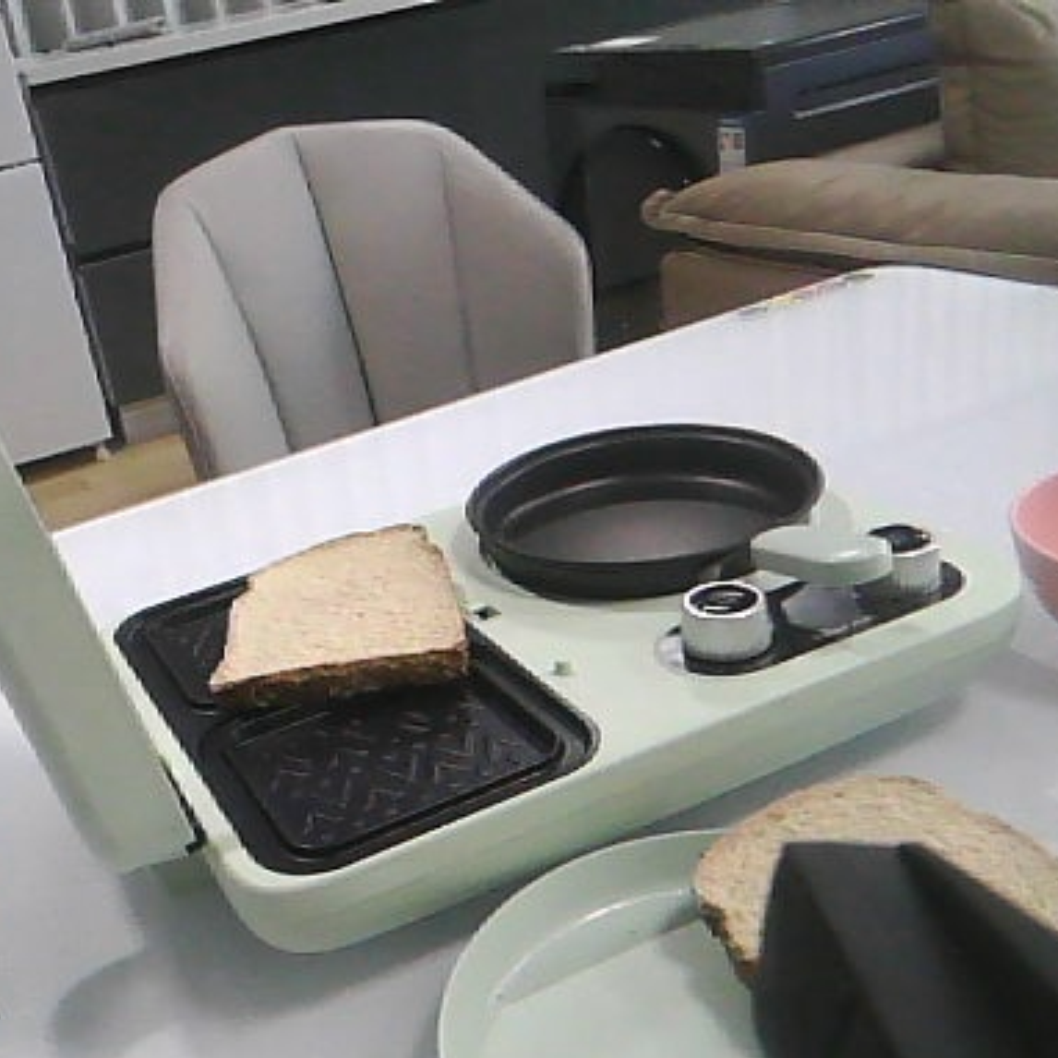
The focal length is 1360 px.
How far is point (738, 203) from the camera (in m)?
1.87
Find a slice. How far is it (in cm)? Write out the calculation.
Location: (358, 610)
Opposite edges: (228, 633), (455, 598)
Size in pixels = sqrt((455 - 228)^2 + (633 - 598)^2) = 230 px
Real size: about 10.1 cm
Depth = focal length * real size / size in pixels = 1360 * 10.1 / 230 = 59.7 cm
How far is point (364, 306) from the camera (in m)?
1.50
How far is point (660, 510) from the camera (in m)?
0.67
